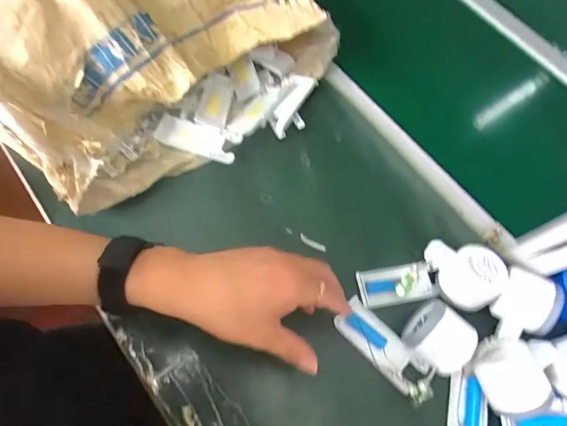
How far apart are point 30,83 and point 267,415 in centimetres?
42.8

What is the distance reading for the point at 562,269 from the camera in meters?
0.41

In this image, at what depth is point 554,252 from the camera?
0.41 metres

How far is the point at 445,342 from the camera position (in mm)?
385

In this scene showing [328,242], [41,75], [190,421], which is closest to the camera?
[190,421]

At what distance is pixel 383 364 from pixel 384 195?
0.761ft

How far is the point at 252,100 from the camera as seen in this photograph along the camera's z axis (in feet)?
1.76

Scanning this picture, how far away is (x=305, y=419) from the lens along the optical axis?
1.265ft

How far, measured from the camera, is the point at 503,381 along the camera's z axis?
1.330 feet

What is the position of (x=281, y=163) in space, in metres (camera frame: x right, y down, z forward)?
(-0.003, -0.066, 0.517)

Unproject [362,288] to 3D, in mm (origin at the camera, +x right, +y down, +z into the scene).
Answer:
(89, 84, 432)

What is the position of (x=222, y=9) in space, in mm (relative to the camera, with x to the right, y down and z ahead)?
(-76, -257, 487)

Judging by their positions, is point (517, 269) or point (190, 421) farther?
point (517, 269)

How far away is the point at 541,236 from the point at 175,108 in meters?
0.46

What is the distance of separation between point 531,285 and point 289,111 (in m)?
0.35

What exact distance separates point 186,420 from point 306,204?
290 millimetres

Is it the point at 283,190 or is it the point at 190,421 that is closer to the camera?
the point at 190,421

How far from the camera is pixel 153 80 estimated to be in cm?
43.4

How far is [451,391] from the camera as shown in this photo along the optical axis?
0.41m

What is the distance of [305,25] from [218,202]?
24.2cm

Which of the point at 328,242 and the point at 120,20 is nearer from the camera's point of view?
the point at 120,20

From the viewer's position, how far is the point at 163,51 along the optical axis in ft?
1.43

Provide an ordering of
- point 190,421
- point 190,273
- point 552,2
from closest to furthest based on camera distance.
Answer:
point 190,273 → point 190,421 → point 552,2
